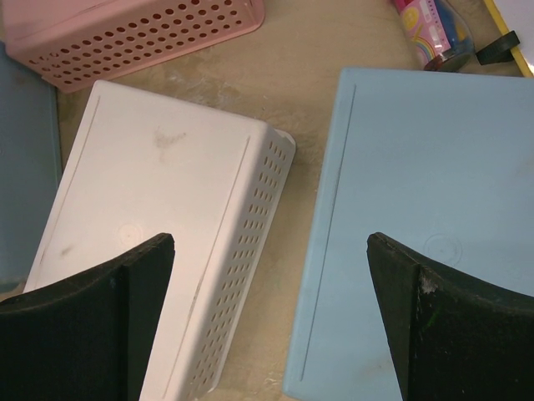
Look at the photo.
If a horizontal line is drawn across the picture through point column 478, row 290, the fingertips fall above it.
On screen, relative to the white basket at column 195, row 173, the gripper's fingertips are lower.
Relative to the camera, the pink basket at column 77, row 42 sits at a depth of 0.354 meters.
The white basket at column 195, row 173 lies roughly 0.156 meters from the fingertips.
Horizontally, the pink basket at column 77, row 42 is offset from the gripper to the left.
